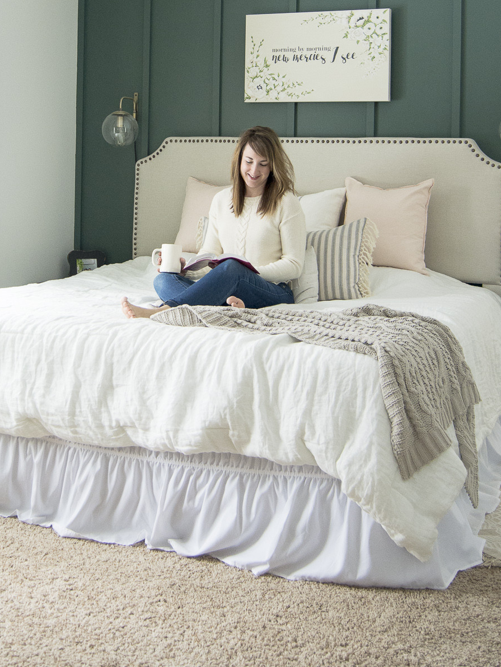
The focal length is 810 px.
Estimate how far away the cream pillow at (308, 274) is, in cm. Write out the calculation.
Endpoints: (307, 247), (308, 303)
True size ~ 22.1 cm
Apparent size = sqrt((308 - 307)**2 + (303 - 247)**2) = 56 px
Depth = focal length * true size / apparent size = 810 * 22.1 / 56 = 319.7 cm
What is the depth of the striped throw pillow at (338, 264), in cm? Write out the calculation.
Endpoints: (354, 221), (354, 299)
True size ~ 32.1 cm
Apparent size = 299 - 221 = 78 px
Depth = focal length * true size / apparent size = 810 * 32.1 / 78 = 333.3 cm
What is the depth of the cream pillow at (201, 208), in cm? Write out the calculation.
Endpoints: (205, 182), (185, 250)
True size ~ 36.4 cm
Apparent size = sqrt((205 - 185)**2 + (250 - 182)**2) = 71 px
Depth = focal length * true size / apparent size = 810 * 36.4 / 71 = 415.3 cm
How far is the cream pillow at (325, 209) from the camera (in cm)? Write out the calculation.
Endpoints: (300, 203), (345, 193)
True size ~ 22.1 cm
Apparent size = sqrt((345 - 300)**2 + (203 - 193)**2) = 46 px
Depth = focal length * true size / apparent size = 810 * 22.1 / 46 = 389.2 cm
